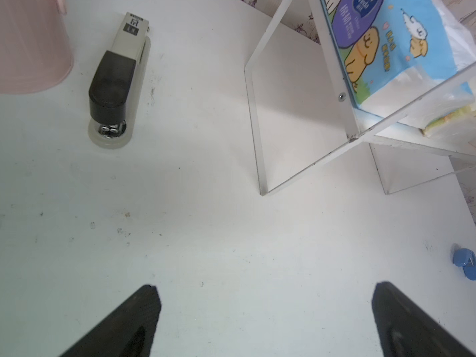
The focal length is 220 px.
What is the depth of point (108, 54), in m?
0.211
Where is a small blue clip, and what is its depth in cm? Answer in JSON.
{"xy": [464, 258], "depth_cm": 47.4}
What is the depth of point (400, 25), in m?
0.151
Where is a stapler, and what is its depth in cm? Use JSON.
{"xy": [117, 82], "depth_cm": 20.2}
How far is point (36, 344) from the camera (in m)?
0.162
